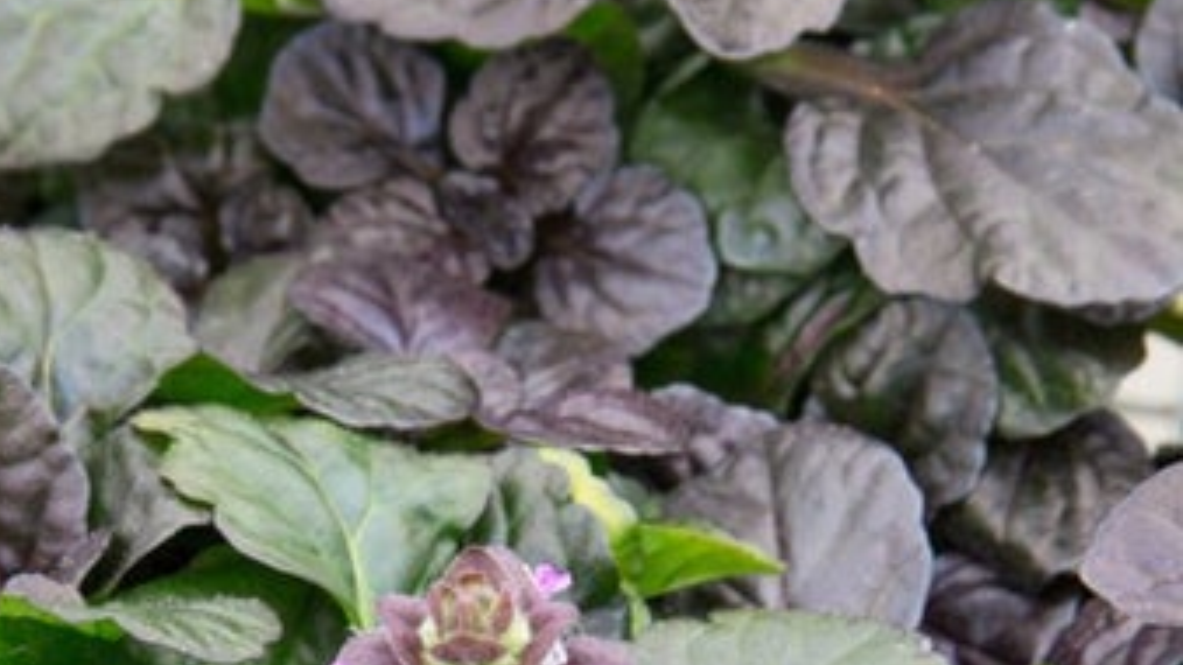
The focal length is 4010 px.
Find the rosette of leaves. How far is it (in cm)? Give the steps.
Location: (488, 225)
Endpoints: (281, 54), (670, 425)
Apparent span = sqrt((670 - 281)^2 + (425 - 54)^2) = 538 px
Actual span ≈ 8.9 cm
Depth = focal length * actual span / apparent span = 4010 * 8.9 / 538 = 66.3 cm
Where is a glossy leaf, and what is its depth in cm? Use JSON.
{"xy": [47, 43], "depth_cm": 66.2}
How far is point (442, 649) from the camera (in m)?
0.47
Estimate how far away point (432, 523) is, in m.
0.56
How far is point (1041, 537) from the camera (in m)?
0.63
